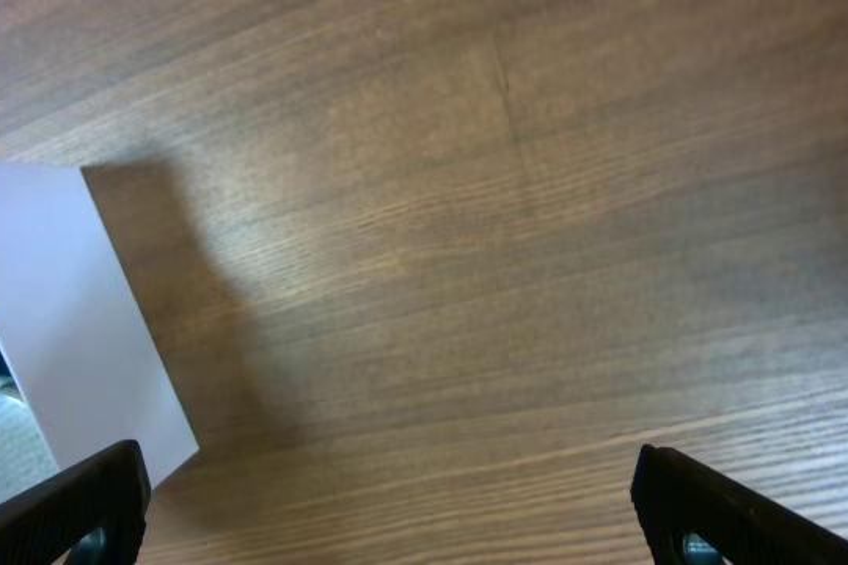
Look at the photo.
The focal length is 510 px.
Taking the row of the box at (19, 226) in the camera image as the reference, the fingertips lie below it.
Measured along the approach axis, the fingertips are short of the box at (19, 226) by 0.167 m.
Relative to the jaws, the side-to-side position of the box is 0.193 m to the left.
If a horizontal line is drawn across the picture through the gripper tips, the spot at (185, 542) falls below it.
